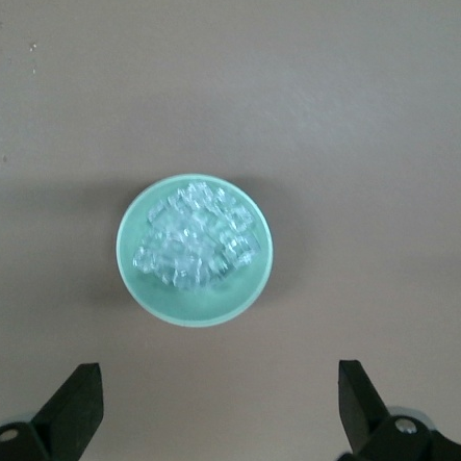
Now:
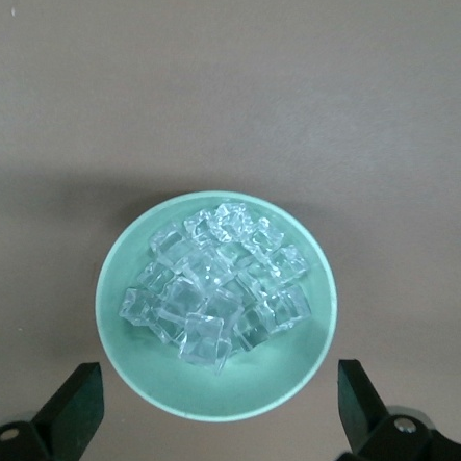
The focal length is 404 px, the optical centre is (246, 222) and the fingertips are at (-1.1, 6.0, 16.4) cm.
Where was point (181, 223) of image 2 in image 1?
[166, 199]
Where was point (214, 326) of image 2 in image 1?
[195, 265]
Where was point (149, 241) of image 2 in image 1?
[146, 215]
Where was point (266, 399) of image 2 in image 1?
[236, 305]
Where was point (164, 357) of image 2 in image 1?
[167, 291]
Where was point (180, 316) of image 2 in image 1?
[173, 262]
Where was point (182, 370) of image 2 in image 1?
[180, 296]
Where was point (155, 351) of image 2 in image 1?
[161, 288]
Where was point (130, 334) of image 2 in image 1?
[142, 278]
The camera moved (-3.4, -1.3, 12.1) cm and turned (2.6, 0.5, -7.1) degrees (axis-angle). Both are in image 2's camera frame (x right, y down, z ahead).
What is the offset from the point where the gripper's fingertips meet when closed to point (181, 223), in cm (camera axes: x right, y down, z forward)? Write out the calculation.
Match in image 1: (166, 199)
Lens distortion: small
Without the rotation = (166, 199) rotated by (-2.6, -0.5, 7.1) degrees = (165, 207)
Shift in x = 165 - 181 = -16 px
Pixels from centre = 165 - 246 = -81 px
Depth = (focal length × move right - pixels from centre × move ahead) / shift = (404 × (-3.4) - (-81) × 12.1) / (-16) = (-1373.6 - (-980.1)) / (-16) = -393.5 / (-16) = 24.6 cm
Right of the camera = (x - centre x) × depth / focal length = (181 - 246) × 24.6 / 404 = -4.0 cm
Down from the camera = (y - centre y) × depth / focal length = (223 - 222) × 24.6 / 404 = 0.1 cm
Offset = (right, down, depth) - fingertips = (-4.0, 0.1, 24.6) - (-1.1, 6.0, 16.4) = (-2.9, -5.9, 8.2) cm
Between the fingers? no
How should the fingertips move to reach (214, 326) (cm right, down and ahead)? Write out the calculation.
Match in image 1: (195, 265)
Lens distortion: small
Without the rotation = (195, 265) rotated by (-2.6, -0.5, 7.1) degrees = (185, 277)
Shift in y = 277 - 326 = -49 px
Pixels from centre = 277 - 222 = 55 px
Depth = (focal length × move down - pixels from centre × move ahead) / shift = (404 × (-1.3) - 55 × 12.1) / (-49) = (-525.2 - 665.5) / (-49) = -1190.7 / (-49) = 24.3 cm
Right of the camera = (x - centre x) × depth / focal length = (214 - 246) × 24.3 / 404 = -1.9 cm
Down from the camera = (y - centre y) × depth / focal length = (326 - 222) × 24.3 / 404 = 6.3 cm
Offset = (right, down, depth) - fingertips = (-1.9, 6.3, 24.3) - (-1.1, 6.0, 16.4) = (-0.8, 0.3, 7.9) cm
Between the fingers? no
